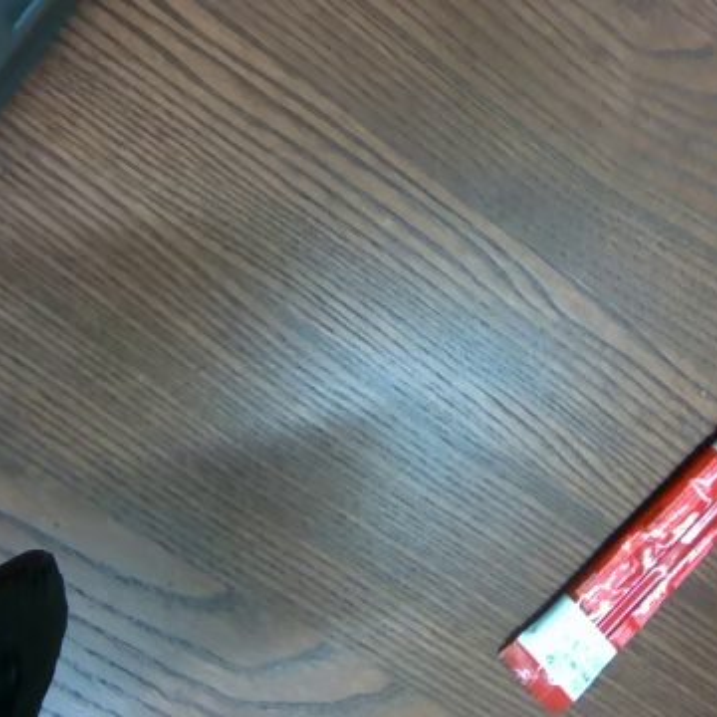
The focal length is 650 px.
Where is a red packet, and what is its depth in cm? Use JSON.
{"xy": [564, 648], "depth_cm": 23.7}
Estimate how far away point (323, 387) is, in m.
0.23
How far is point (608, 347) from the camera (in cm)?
25.2
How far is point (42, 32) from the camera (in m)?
0.20
